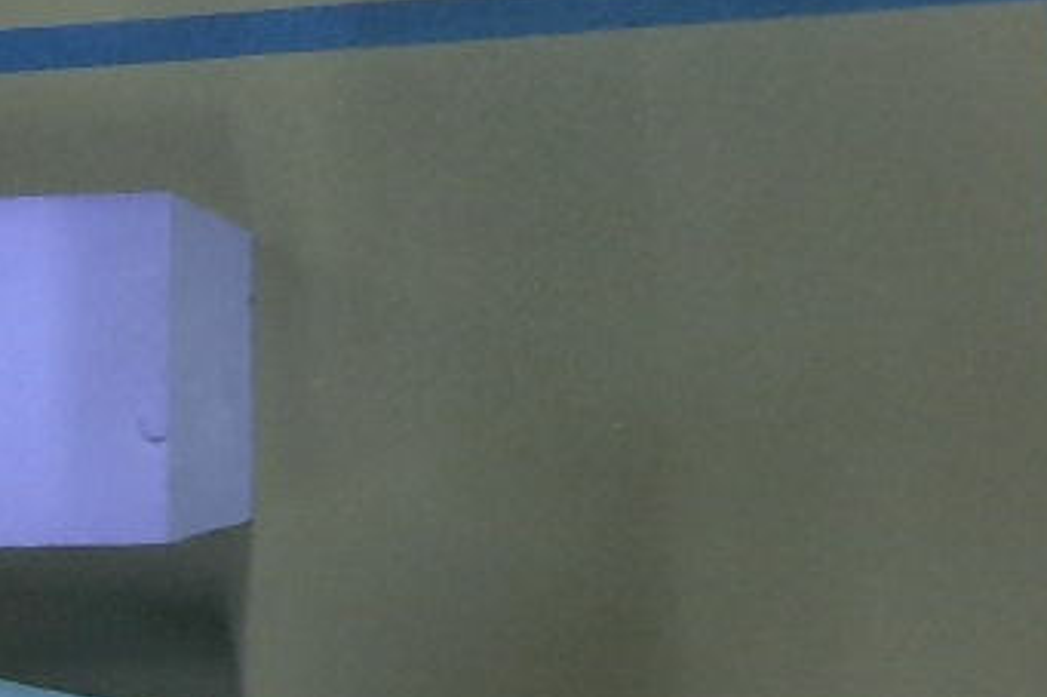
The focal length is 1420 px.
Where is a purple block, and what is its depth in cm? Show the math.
Location: (44, 351)
Opposite edges: (39, 198), (39, 545)
Size in pixels = 545 − 198 = 347 px
Actual size ≈ 6.0 cm
Distance from the camera = focal length × actual size ÷ size in pixels = 1420 × 6.0 ÷ 347 = 24.6 cm
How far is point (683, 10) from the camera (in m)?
0.301
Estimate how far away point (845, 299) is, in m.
0.289
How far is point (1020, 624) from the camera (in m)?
0.277
